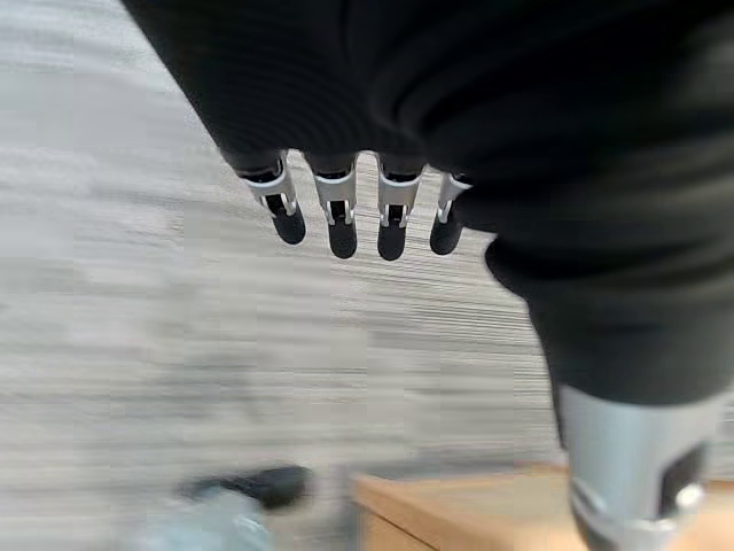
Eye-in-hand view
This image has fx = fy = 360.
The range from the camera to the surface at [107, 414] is 521 millimeters.
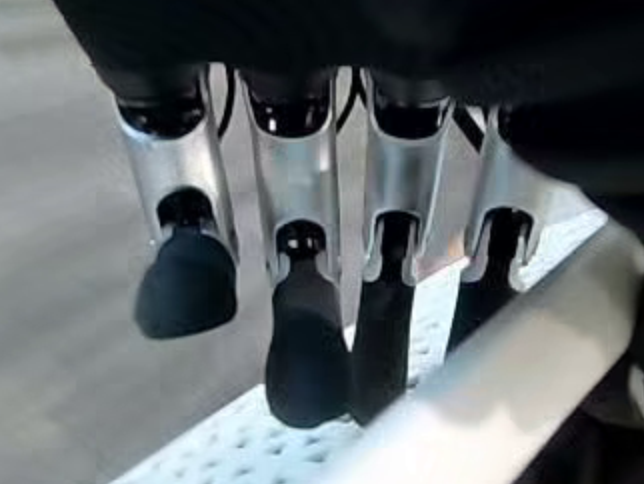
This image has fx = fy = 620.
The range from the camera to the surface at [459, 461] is 78 millimeters.
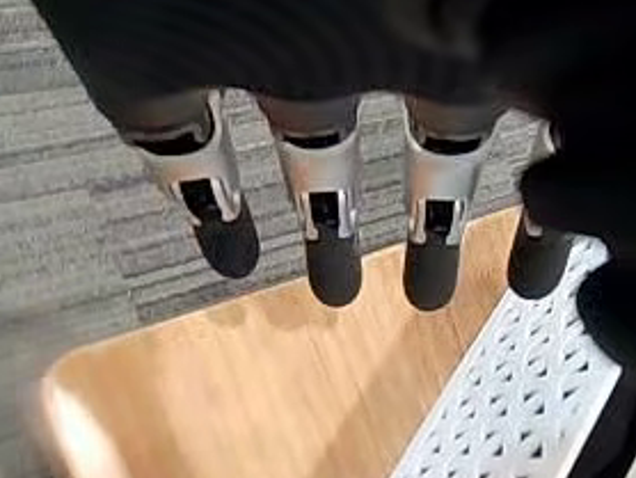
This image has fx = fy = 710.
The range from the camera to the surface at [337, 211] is 171 millimeters.
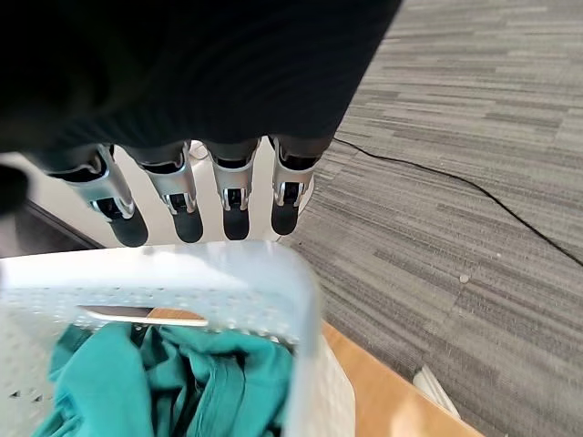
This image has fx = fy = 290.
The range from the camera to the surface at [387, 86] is 966 millimeters.
